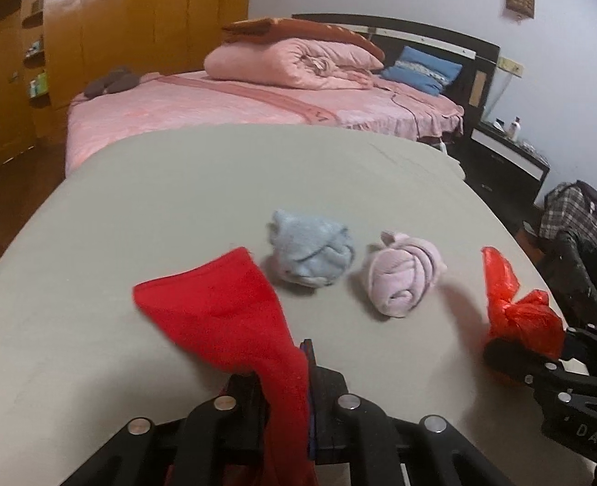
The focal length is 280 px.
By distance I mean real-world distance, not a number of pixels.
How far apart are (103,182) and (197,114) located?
0.49 metres

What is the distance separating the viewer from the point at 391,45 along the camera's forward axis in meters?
1.60

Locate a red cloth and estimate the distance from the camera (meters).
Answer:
(216, 311), 0.141 meters

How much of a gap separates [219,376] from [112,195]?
0.716 ft

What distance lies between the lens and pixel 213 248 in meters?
0.19

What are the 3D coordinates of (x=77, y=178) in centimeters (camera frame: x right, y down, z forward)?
(-27.3, -9.1, 26.5)

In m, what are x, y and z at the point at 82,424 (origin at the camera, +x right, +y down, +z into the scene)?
(-0.106, 0.085, 0.085)

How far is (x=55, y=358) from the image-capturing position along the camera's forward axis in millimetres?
107

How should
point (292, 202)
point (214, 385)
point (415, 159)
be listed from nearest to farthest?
point (214, 385) < point (292, 202) < point (415, 159)

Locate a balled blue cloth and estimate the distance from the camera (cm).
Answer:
(312, 257), 14.8 cm

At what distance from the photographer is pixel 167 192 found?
0.24m

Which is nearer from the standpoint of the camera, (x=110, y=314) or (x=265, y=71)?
(x=110, y=314)

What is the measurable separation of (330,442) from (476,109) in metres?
1.96

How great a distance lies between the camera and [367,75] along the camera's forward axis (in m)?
1.26

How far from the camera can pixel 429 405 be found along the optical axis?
0.12 m

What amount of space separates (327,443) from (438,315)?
13.5cm

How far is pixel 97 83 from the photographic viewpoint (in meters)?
1.19

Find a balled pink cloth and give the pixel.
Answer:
(403, 276)

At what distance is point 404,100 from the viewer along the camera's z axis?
1215 mm

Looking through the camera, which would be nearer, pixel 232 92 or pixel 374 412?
pixel 374 412
